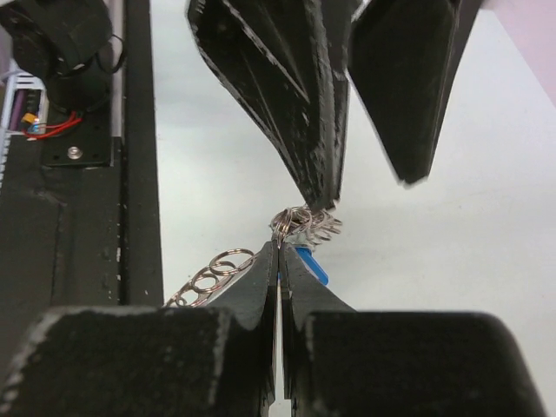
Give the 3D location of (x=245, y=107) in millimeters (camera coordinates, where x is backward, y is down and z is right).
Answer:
(-132, -40, -14)

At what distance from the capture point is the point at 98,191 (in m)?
0.377

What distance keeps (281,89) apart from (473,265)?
1.395 feet

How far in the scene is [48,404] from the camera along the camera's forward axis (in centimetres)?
2.9

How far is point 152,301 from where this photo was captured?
34.5 centimetres

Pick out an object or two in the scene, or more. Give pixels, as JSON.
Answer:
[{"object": "coil", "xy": [307, 224]}]

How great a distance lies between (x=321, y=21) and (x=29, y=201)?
1.254 feet

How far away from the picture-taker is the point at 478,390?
0.098ft

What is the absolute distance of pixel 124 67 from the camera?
471mm

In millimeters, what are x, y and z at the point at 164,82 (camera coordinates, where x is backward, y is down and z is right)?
(-470, -178, -163)

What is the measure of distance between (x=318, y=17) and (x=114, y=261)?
32.8cm

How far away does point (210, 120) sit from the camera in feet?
1.498

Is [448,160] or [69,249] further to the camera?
[448,160]

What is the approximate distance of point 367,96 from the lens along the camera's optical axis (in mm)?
147

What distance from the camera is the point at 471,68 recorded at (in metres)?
0.630

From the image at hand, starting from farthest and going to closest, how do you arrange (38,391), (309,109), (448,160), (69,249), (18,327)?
1. (448,160)
2. (69,249)
3. (18,327)
4. (309,109)
5. (38,391)

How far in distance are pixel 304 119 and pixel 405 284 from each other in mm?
349

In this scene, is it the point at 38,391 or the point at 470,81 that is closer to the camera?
the point at 38,391
